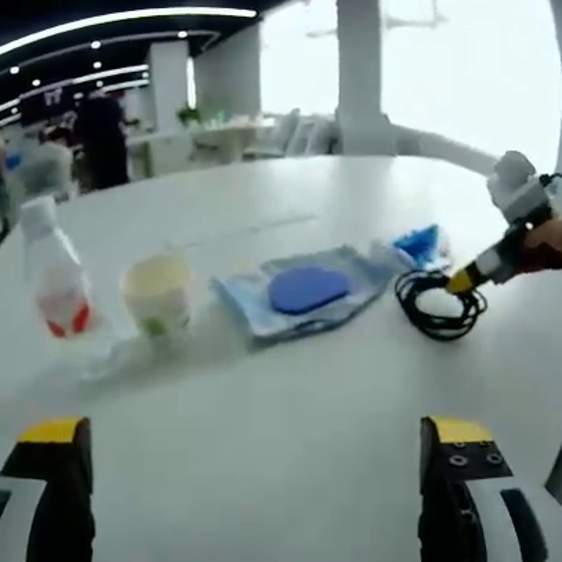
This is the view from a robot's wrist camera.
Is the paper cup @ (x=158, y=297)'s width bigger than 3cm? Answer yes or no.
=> yes
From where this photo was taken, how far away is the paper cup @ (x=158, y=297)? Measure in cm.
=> Somewhere near 22.9cm.
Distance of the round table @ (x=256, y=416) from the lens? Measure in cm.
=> It's about 22.3cm away.
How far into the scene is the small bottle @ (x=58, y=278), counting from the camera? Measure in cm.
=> The small bottle @ (x=58, y=278) sits about 18.7cm away.
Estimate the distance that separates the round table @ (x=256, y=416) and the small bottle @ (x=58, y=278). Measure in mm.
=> My estimate is 189mm.
